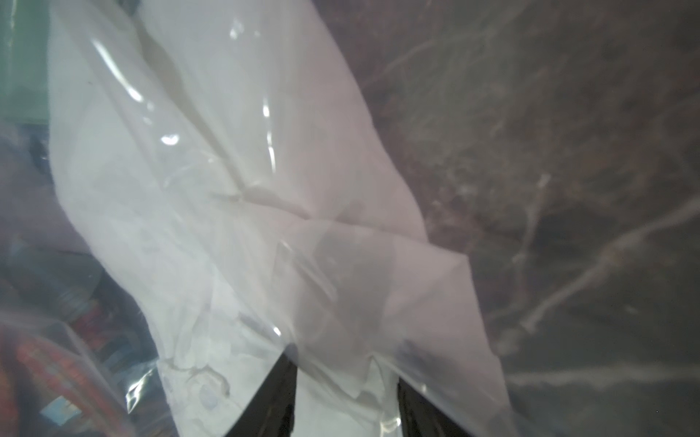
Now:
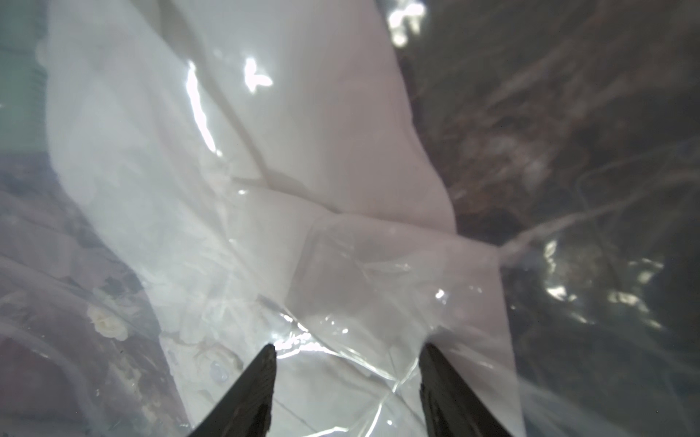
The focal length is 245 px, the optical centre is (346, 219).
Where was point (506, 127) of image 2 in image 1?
moved
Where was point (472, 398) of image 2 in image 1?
on the gripper
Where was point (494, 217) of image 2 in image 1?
moved
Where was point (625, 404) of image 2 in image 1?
out of view
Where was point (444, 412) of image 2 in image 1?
on the gripper
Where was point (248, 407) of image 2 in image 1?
on the gripper
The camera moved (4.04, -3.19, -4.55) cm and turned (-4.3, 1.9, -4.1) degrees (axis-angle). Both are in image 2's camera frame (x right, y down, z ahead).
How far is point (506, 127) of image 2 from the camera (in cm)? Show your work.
In image 1: it moved, so can't triangulate
Depth ≈ 7.4 cm
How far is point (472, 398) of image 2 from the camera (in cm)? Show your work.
In image 1: it moves with the camera, so can't triangulate
Depth ≈ 6.8 cm
